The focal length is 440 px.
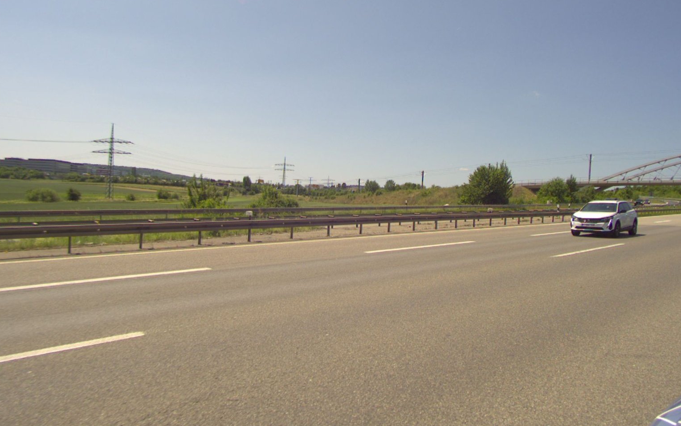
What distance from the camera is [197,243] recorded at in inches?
589

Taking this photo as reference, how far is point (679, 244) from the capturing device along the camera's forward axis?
1651 centimetres

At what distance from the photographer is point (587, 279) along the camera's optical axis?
883 centimetres

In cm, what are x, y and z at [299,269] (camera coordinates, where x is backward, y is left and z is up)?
(-954, 89, -117)

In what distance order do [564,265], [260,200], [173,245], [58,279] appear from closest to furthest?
[58,279] < [564,265] < [173,245] < [260,200]

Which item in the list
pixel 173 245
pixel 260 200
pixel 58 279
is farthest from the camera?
pixel 260 200

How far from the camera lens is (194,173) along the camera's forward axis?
34.4 meters

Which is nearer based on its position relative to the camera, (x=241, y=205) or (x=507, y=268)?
(x=507, y=268)

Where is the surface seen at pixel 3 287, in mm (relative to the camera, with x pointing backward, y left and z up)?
(-7135, 5640, -1201)

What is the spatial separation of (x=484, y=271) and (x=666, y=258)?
6194mm

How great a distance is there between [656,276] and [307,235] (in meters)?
12.4

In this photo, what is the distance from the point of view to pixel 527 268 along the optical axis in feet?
33.6

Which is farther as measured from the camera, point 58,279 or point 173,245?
point 173,245

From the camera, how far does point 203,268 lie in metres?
9.46

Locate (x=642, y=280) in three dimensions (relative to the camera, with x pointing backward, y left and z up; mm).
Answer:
(-8796, -5740, -1237)

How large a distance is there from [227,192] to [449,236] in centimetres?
2178

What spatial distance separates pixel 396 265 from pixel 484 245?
622cm

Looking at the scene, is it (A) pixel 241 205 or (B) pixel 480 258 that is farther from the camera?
(A) pixel 241 205

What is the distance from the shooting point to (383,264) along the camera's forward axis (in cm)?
1038

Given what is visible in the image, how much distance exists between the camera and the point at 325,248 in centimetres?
1373

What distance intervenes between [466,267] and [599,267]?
10.4 feet

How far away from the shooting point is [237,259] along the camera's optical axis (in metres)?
11.2

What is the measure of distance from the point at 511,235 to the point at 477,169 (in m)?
52.6
